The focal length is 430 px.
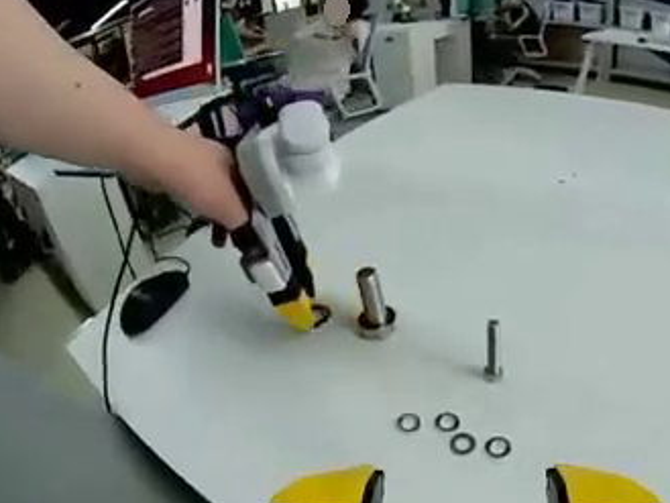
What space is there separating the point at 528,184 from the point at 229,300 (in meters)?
0.445

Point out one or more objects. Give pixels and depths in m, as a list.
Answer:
- thick stud (371, 300): 0.379 m
- thin stud (491, 349): 0.300 m

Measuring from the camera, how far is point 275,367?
0.393m

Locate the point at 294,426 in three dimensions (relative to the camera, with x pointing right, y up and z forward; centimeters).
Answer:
(-3.8, -14.0, 33.1)

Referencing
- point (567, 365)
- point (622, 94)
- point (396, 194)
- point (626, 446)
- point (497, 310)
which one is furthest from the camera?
point (622, 94)

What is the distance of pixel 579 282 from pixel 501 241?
0.367ft

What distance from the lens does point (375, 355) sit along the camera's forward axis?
0.375 m

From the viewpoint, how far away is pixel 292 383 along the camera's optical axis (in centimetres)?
37.1

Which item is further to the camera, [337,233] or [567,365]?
[337,233]

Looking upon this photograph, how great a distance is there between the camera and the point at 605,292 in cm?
36.3

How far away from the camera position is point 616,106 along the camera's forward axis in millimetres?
865

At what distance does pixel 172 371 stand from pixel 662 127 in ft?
3.311

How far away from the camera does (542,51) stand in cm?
465.6

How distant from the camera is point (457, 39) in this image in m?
4.108

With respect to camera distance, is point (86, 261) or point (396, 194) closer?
point (396, 194)

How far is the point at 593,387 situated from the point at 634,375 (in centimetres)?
3.9

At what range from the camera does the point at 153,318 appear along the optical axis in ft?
1.651

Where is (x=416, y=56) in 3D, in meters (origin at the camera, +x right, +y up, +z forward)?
(0.693, 1.903, 3.836)
